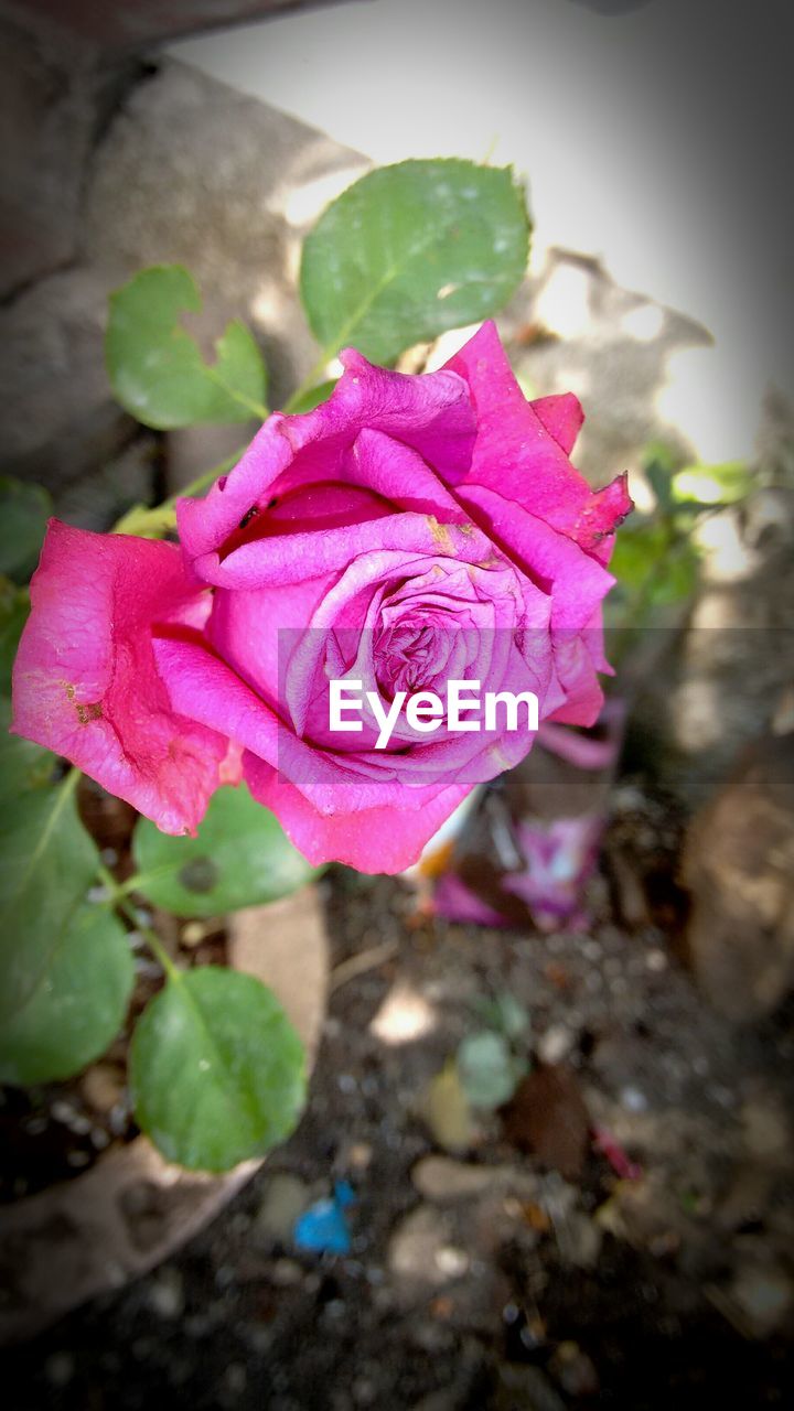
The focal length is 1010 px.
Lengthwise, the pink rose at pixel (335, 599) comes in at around 0.091 meters.
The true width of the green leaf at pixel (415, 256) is 0.035 meters.
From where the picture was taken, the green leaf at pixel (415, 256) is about 0.203 meters away.
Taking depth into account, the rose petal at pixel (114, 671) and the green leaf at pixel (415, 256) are 0.114 meters apart.
